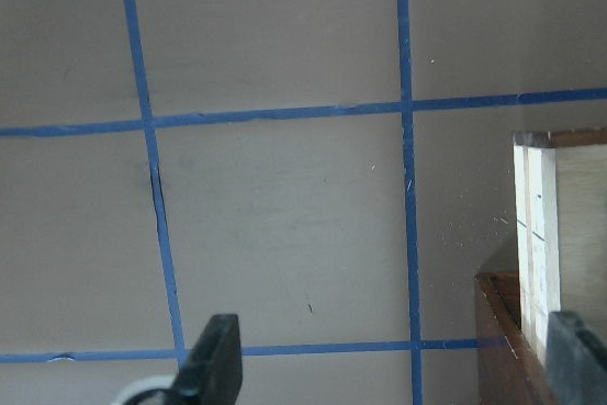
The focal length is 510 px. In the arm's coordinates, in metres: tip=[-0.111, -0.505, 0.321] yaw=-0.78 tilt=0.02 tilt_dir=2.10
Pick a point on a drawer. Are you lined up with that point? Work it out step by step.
Drawer: at (534, 228)
Spot straight below the gripper: (385, 166)
Offset right in the picture: about 0.091 m
Offset up in the picture: about -0.017 m
Picture right, in the arm's axes = (cos(yaw), sin(yaw)) = (cos(-0.78), sin(-0.78)) = (0.711, -0.703)
Picture up, in the arm's axes = (-sin(yaw), cos(yaw)) = (0.703, 0.711)
Move = offset right * picture right + offset up * picture up = 0.091 * (0.711, -0.703) + (-0.017) * (0.703, 0.711) = (0.053, -0.076) m
Goal = tip + move = (-0.111, -0.505) + (0.053, -0.076) = (-0.058, -0.581) m
Distance to move = sqrt(0.053^2 + (-0.076)^2) = 0.093 m
Lined up (within 0.02 m)? 0.093 >= 0.02, so no
